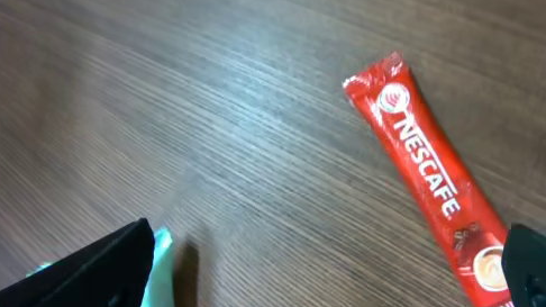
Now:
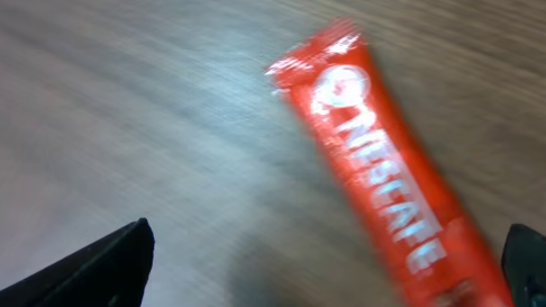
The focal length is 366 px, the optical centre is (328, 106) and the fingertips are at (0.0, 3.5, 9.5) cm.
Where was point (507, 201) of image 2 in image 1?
[503, 176]
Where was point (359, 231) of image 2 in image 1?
[404, 194]
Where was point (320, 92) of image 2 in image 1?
[379, 102]
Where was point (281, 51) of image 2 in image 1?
[348, 71]
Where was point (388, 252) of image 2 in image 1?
[423, 206]
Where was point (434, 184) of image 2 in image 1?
[454, 164]
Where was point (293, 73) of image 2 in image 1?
[360, 89]
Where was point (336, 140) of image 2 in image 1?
[390, 134]
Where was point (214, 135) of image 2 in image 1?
[299, 129]
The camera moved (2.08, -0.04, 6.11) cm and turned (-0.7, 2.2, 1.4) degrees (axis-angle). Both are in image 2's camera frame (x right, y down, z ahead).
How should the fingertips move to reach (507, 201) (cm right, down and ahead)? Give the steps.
Match in image 1: (503, 176)
Lens distortion: small
With the camera's turn undone = (503, 176) rotated by (0.7, -2.2, -1.4) degrees = (487, 166)
Shift in y = 166 - 201 = -35 px
Pixels from centre = 166 - 106 = 60 px
Depth = (focal length × move down - pixels from centre × move ahead) / shift = (366 × (-0.04) - 60 × 6.11) / (-35) = (-14.64 - 366.6) / (-35) = -381.24 / (-35) = 10.9 cm
Right of the camera = (x - centre x) × depth / focal length = (507 - 328) × 10.9 / 366 = 5.3 cm
Down from the camera = (y - centre y) × depth / focal length = (201 - 106) × 10.9 / 366 = 2.8 cm
From the fingertips = (right, down, depth) - fingertips = (5.3, 2.8, 10.9) - (0.0, 3.5, 9.5) = (5.3, -0.7, 1.4) cm
Between the fingers? no
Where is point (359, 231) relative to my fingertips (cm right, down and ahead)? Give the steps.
Match in image 1: (404, 194)
Lens distortion: small
With the camera's turn undone = (404, 194) rotated by (0.7, -2.2, -1.4) degrees = (391, 187)
Shift in y = 187 - 231 = -44 px
Pixels from centre = 187 - 106 = 81 px
Depth = (focal length × move down - pixels from centre × move ahead) / shift = (366 × (-0.04) - 81 × 6.11) / (-44) = (-14.64 - 494.91) / (-44) = -509.55 / (-44) = 11.6 cm
Right of the camera = (x - centre x) × depth / focal length = (359 - 328) × 11.6 / 366 = 1.0 cm
Down from the camera = (y - centre y) × depth / focal length = (231 - 106) × 11.6 / 366 = 4.0 cm
From the fingertips = (right, down, depth) - fingertips = (1.0, 4.0, 11.6) - (0.0, 3.5, 9.5) = (1.0, 0.5, 2.1) cm
Between the fingers? no
